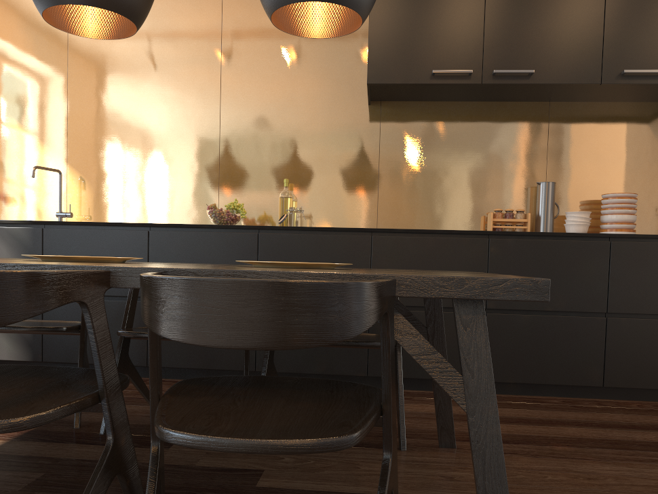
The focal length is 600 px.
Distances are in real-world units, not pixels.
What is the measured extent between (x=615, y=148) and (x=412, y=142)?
50.4 inches

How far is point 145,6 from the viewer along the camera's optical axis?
6.21 ft

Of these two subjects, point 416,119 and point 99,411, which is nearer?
point 99,411

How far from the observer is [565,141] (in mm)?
3908

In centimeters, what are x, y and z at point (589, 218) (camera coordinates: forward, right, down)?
(366, 157, -17)

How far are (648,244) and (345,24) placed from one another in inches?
84.1

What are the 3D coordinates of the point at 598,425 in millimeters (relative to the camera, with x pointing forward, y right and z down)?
(2656, 1212, 800)

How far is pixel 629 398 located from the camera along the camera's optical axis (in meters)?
3.19

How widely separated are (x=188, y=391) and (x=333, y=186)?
2.83 metres

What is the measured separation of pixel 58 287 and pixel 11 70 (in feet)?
12.3

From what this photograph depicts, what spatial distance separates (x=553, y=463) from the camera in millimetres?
2111

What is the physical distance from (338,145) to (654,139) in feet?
6.54

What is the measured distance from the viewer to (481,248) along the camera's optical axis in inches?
128

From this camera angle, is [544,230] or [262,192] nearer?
[544,230]

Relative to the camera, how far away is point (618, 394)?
10.5 feet

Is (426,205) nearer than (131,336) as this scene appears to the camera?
No

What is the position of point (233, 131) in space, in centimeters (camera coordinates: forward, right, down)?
(409, -64, -77)

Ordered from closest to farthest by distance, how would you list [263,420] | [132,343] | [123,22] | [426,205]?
[263,420]
[123,22]
[132,343]
[426,205]

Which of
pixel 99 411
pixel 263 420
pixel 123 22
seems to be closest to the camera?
pixel 263 420

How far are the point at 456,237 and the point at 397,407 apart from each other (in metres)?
1.25

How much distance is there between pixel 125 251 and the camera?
3.40 m

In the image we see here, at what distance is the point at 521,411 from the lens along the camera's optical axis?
2867 mm

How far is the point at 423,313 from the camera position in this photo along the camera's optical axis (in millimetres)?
3257
